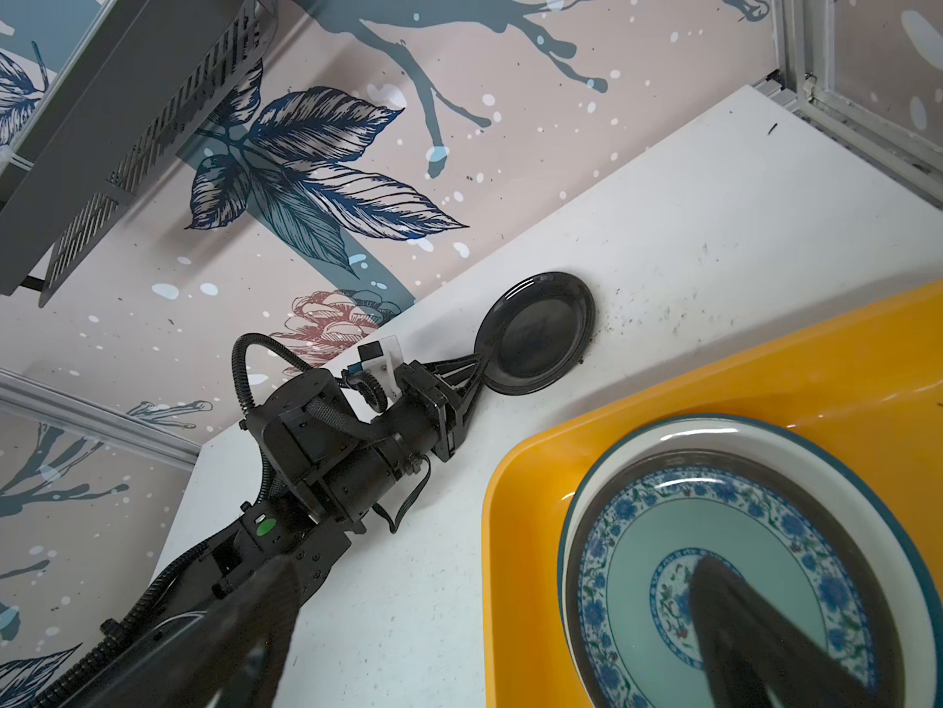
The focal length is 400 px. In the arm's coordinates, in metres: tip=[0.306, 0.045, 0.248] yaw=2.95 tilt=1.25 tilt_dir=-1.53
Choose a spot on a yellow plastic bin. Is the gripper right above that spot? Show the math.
Yellow plastic bin: at (519, 552)
Where the gripper would land: (683, 646)
Error right in the image ≈ -0.104 m
Error up in the image ≈ 0.061 m
Image right, in the arm's axes = (cos(yaw), sin(yaw)) = (cos(2.95), sin(2.95)) = (-0.982, 0.190)
Image up, in the arm's axes = (-sin(yaw), cos(yaw)) = (-0.190, -0.982)
Move = error right × image right + error up × image up = -0.104 × (-0.982, 0.190) + 0.061 × (-0.190, -0.982) = (0.091, -0.080) m
New position = tip + move = (0.306, 0.045) + (0.091, -0.080) = (0.397, -0.035) m
Length of the move = √(0.091² + (-0.080)²) = 0.121 m
Lined up (within 0.02 m)? 0.121 ≥ 0.02, so no
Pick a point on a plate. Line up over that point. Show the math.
Plate: at (537, 331)
Where the gripper would land: (683, 646)
Error right in the image ≈ -0.084 m
Error up in the image ≈ 0.285 m
Image right, in the arm's axes = (cos(yaw), sin(yaw)) = (cos(2.95), sin(2.95)) = (-0.982, 0.190)
Image up, in the arm's axes = (-sin(yaw), cos(yaw)) = (-0.190, -0.982)
Move = error right × image right + error up × image up = -0.084 × (-0.982, 0.190) + 0.285 × (-0.190, -0.982) = (0.028, -0.296) m
New position = tip + move = (0.306, 0.045) + (0.028, -0.296) = (0.334, -0.251) m
Length of the move = √(0.028² + (-0.296)²) = 0.297 m
Lined up to begin with (within 0.02 m)? 0.297 ≥ 0.02, so no
